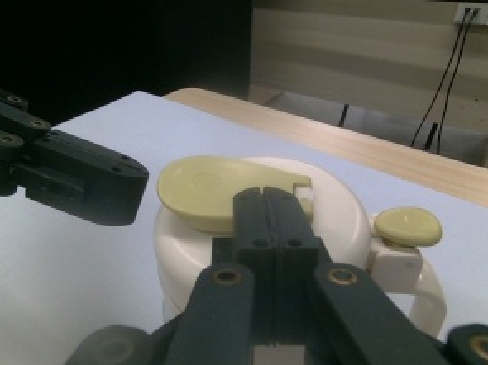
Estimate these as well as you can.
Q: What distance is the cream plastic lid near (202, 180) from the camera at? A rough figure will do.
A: 4 inches
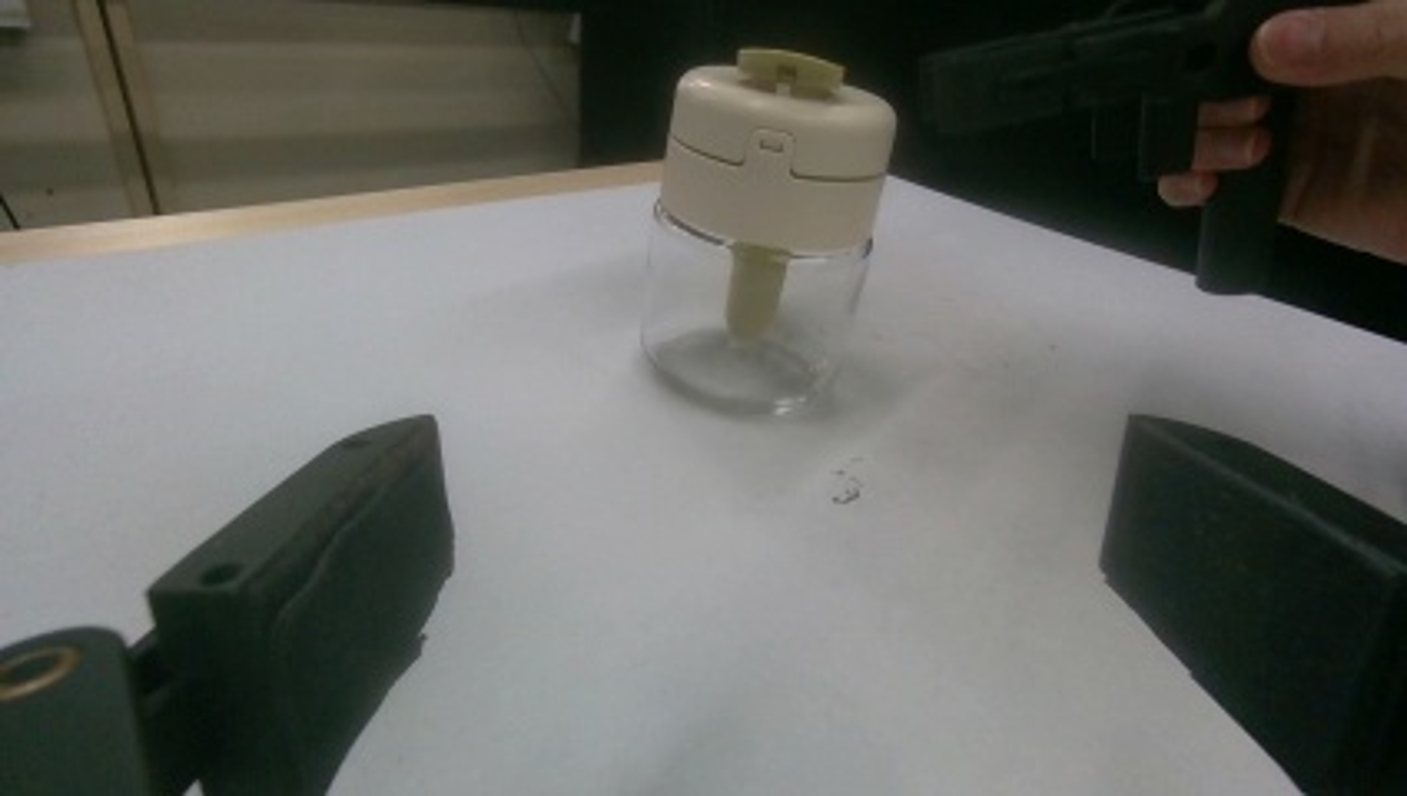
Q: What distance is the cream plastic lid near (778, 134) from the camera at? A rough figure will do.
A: 9 inches
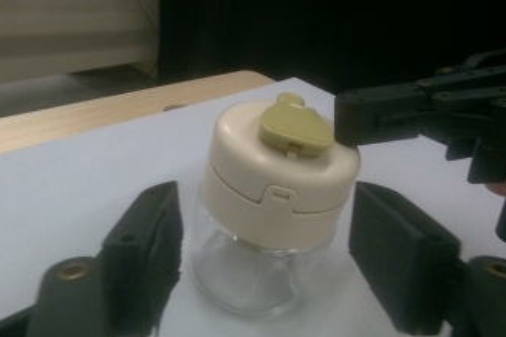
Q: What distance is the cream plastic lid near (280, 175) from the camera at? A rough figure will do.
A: 6 inches
